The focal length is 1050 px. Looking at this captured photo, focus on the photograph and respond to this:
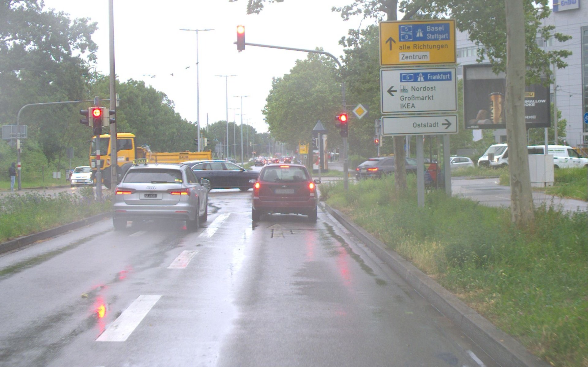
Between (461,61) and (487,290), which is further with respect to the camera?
(461,61)

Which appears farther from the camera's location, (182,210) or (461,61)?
(461,61)

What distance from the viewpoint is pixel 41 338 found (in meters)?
9.00

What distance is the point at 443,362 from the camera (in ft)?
87.9

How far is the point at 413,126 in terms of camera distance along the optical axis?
2680 centimetres

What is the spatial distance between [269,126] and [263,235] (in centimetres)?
278

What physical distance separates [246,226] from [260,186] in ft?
3.63

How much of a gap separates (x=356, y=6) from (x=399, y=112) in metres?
2.91

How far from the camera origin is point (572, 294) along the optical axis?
1044 centimetres

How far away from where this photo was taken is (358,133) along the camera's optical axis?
27.0 metres

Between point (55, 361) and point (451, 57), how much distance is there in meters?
20.1

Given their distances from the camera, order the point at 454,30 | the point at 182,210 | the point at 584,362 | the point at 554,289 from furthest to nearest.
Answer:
1. the point at 454,30
2. the point at 182,210
3. the point at 554,289
4. the point at 584,362

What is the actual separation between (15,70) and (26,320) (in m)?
71.4

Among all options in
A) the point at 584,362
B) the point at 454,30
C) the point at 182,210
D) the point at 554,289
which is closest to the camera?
the point at 584,362

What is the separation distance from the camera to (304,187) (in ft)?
85.8

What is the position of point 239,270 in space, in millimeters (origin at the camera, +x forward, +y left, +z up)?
(26960, 1336, -2317)

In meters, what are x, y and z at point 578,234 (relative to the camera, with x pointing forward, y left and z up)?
(14.57, -3.98, -0.75)

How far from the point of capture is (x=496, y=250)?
40.3 feet

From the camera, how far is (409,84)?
87.9 ft

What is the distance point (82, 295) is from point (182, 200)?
35.2ft

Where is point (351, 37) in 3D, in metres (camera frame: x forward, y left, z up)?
(26.82, -1.51, 3.61)

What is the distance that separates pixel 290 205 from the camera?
1030 inches
